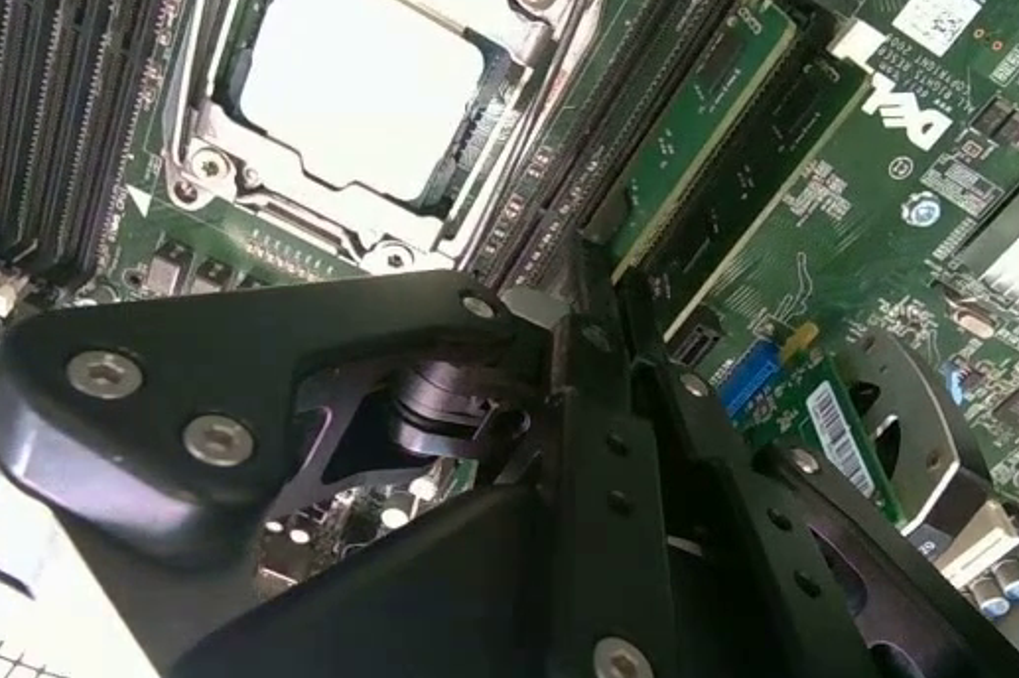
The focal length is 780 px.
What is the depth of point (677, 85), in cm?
16.2
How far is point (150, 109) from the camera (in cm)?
17.5
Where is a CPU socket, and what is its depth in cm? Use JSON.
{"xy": [363, 67], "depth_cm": 16.0}
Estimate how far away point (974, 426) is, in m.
0.21
